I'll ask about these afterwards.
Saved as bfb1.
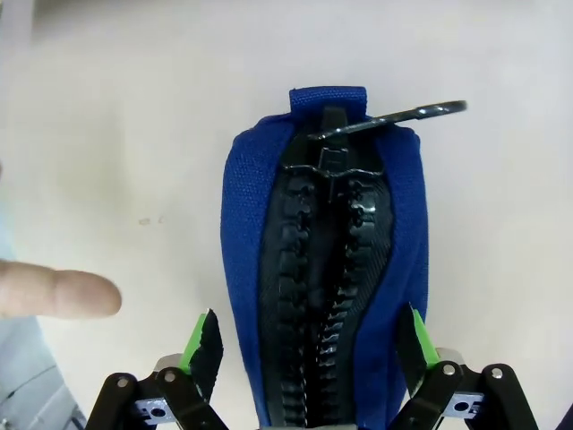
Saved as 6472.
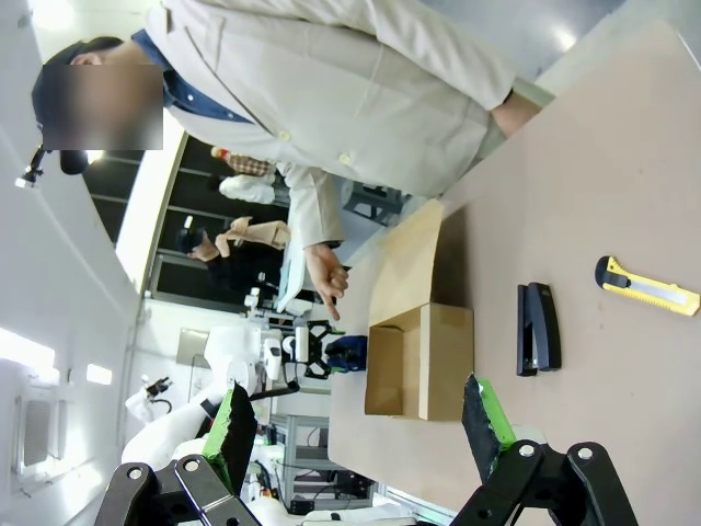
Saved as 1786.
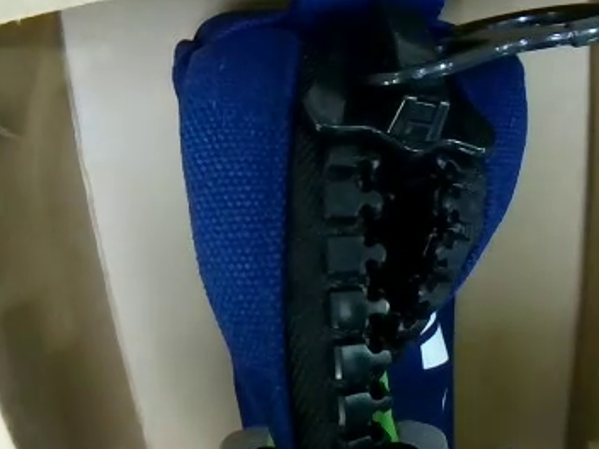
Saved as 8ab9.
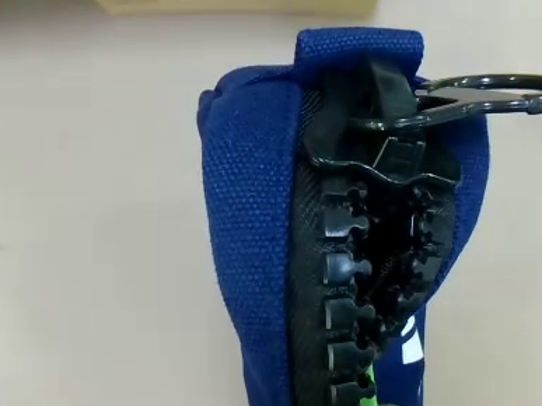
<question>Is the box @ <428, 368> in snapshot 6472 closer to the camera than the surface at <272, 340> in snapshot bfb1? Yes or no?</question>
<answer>no</answer>
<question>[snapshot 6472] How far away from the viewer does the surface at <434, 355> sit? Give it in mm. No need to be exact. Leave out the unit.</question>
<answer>587</answer>
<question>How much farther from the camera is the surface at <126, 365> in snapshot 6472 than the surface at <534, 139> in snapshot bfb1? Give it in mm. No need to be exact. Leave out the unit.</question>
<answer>4779</answer>
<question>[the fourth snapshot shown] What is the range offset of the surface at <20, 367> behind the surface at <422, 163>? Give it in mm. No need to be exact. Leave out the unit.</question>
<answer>249</answer>
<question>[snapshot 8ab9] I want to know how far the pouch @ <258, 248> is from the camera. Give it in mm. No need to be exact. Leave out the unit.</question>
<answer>95</answer>
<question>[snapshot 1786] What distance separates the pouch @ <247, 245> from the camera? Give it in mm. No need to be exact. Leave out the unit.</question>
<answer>99</answer>
